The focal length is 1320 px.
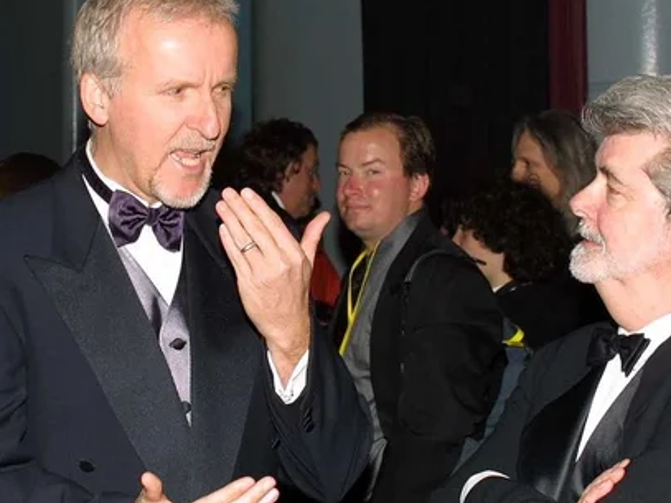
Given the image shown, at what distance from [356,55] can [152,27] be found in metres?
5.05

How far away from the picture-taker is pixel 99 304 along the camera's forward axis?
2.30 metres

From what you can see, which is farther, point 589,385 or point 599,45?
point 599,45

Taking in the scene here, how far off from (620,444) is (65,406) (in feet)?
3.16

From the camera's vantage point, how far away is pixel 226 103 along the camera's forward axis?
7.84 feet

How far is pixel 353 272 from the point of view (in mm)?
4130

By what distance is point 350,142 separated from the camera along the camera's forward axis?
4.22 meters

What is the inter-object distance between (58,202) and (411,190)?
1888 mm

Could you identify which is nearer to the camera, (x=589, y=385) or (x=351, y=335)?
(x=589, y=385)

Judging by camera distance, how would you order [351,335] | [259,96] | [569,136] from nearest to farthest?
[351,335], [569,136], [259,96]

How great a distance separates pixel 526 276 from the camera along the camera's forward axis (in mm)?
4182

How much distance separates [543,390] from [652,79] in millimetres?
655

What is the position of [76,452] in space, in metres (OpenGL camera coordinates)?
(-0.44, -0.34, -2.25)

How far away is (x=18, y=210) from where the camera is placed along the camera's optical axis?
235cm

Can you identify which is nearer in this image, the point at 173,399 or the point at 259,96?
the point at 173,399

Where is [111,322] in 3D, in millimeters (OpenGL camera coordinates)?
(-388, -123, -2292)

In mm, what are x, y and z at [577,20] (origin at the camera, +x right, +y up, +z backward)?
(1103, 1051, -5956)

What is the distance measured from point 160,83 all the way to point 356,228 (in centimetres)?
182

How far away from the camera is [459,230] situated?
4.45m

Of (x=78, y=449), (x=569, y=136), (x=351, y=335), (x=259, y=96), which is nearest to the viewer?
(x=78, y=449)

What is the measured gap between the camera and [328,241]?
23.7ft

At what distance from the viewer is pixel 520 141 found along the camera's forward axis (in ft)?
16.5

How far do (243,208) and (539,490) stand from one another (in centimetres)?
76
